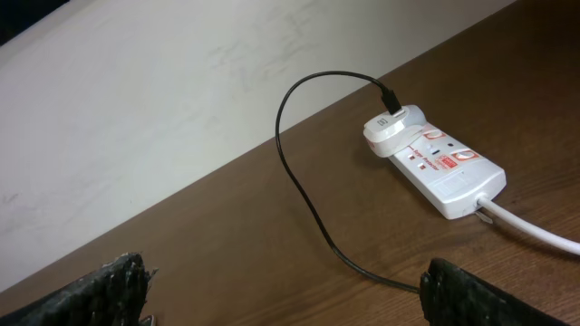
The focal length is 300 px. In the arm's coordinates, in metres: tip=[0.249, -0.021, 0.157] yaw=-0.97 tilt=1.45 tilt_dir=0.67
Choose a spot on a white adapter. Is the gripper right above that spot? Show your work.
White adapter: pixel (391, 128)
Where the gripper would land: below the picture
Gap right in the picture ≈ 0.073 m
Gap up in the picture ≈ 0.258 m
Picture right, in the arm's axes = (cos(yaw), sin(yaw)) = (cos(-0.97), sin(-0.97)) = (0.565, -0.825)
Picture up, in the arm's axes = (-sin(yaw), cos(yaw)) = (0.825, 0.565)
Move = gap right × picture right + gap up × picture up = 0.073 × (0.565, -0.825) + 0.258 × (0.825, 0.565) = (0.254, 0.086) m
Goal = tip + move = (0.249, -0.021) + (0.254, 0.086) = (0.503, 0.065) m
Length of the move = √(0.254² + 0.086²) = 0.268 m
Lined up (within 0.02 m)? 0.268 ≥ 0.02, so no
